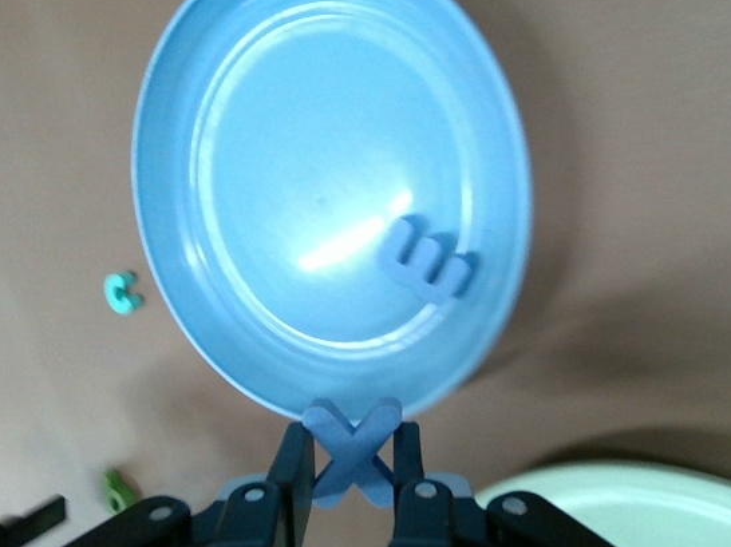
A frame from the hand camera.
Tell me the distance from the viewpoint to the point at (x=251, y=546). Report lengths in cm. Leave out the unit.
9.4
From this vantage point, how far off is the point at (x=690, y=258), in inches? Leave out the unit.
6.7
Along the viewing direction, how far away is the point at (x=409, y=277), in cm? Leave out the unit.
21.6
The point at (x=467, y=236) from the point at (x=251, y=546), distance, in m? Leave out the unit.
0.140
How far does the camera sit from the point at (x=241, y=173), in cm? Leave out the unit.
25.4
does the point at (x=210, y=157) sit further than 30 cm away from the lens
nope
